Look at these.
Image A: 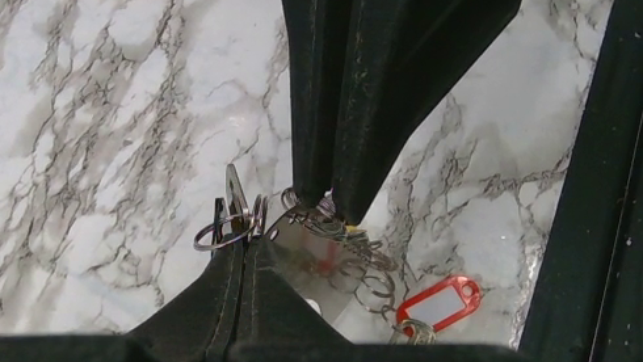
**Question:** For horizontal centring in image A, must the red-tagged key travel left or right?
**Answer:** Left

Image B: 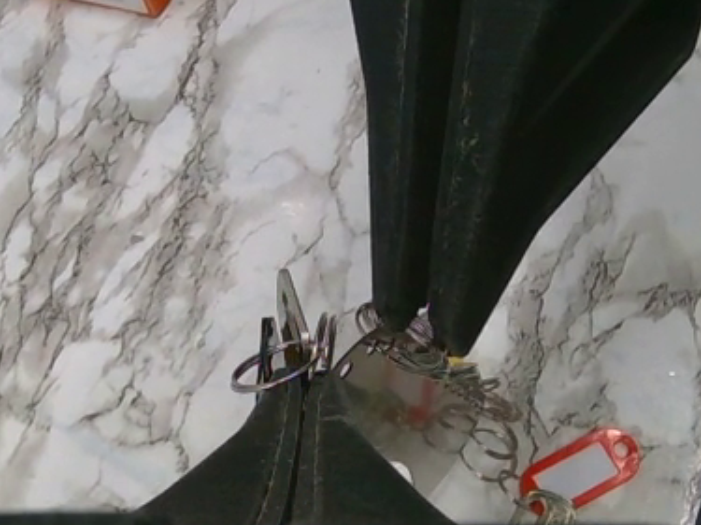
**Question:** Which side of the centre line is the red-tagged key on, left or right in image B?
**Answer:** Right

